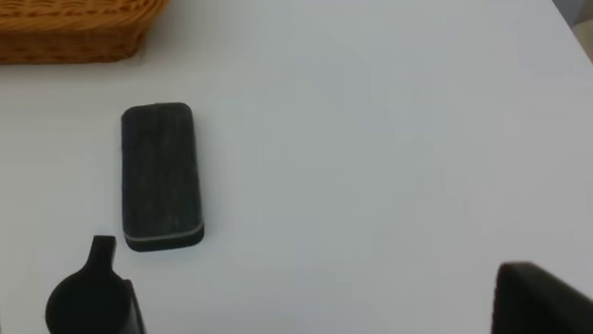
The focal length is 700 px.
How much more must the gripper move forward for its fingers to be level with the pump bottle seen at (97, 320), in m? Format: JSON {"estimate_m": 0.108}
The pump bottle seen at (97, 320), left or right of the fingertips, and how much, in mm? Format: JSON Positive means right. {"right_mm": -48}
